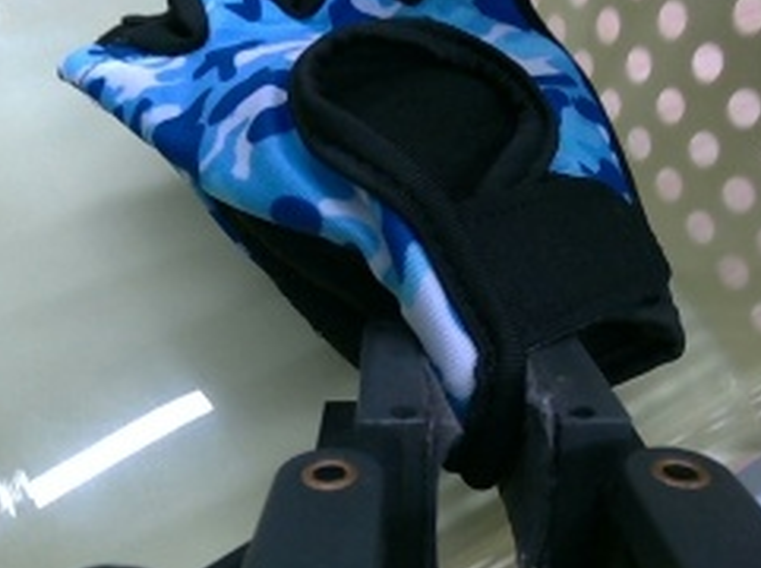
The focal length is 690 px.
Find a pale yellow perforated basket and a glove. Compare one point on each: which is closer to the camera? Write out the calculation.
Pale yellow perforated basket: pixel (36, 386), depth ~ 15.5 cm
Glove: pixel (187, 71), depth ~ 9.8 cm
Compare the depths: 9.8 < 15.5
Answer: glove
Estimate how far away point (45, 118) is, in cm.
18.2
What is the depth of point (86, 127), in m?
0.184
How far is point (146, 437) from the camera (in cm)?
15.5
